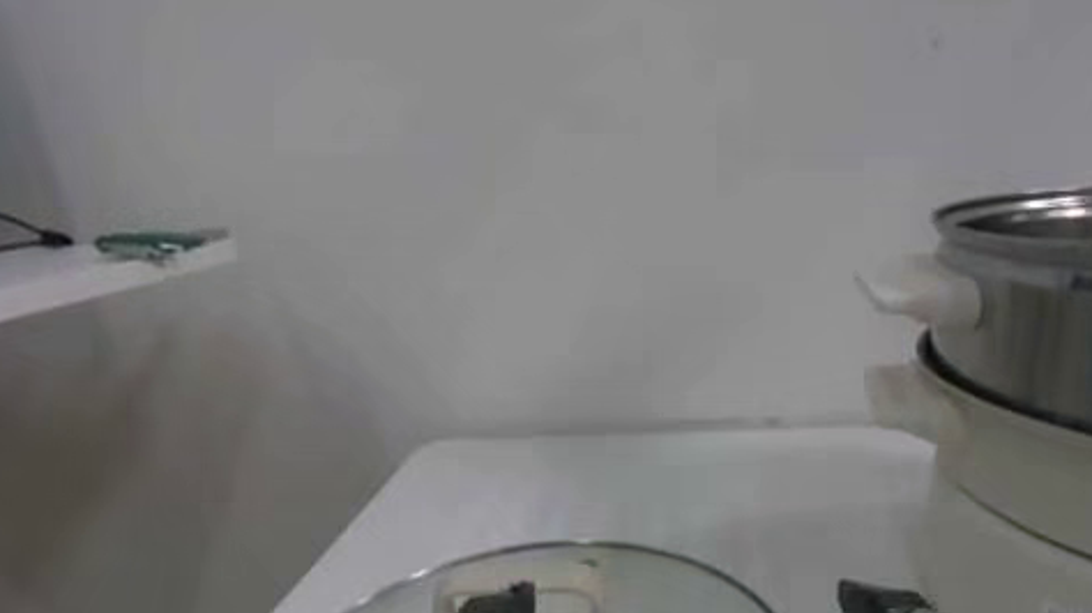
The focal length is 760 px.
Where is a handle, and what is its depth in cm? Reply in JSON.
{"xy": [915, 291], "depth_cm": 34.6}
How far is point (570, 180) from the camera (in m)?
0.658
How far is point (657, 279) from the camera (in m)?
0.681
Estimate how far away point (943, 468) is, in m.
0.389
